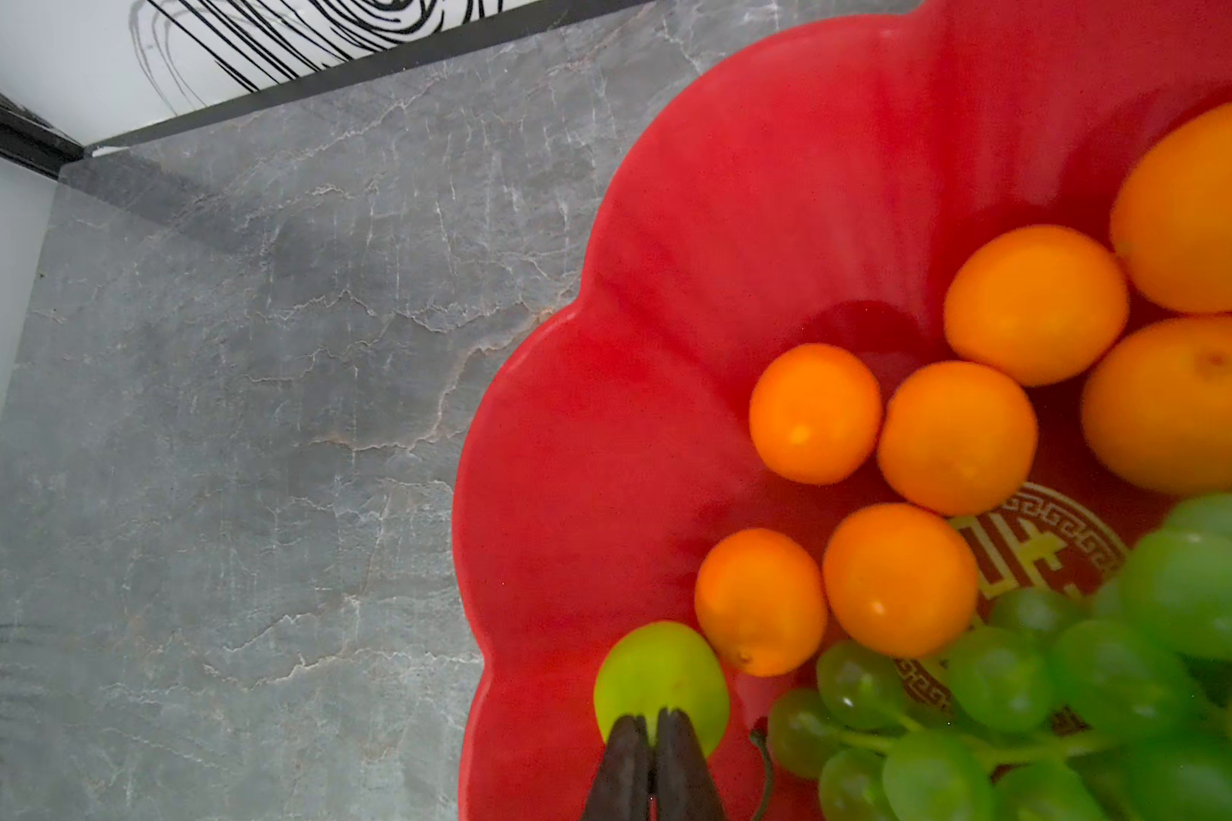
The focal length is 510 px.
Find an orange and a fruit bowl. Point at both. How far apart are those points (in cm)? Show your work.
Orange: pixel (1203, 399), depth: about 9.1 cm
Fruit bowl: pixel (877, 139), depth: about 11.5 cm
Difference across the image: about 7.5 cm
Depth difference = 11.5 - 9.1 = 2.4 cm
Total distance = sqrt(difference across the image^2 + depth difference^2) = sqrt(7.5^2 + 2.4^2) = 7.9 cm
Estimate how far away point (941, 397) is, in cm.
10.9
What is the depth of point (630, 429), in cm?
14.1
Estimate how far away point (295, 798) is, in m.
0.216
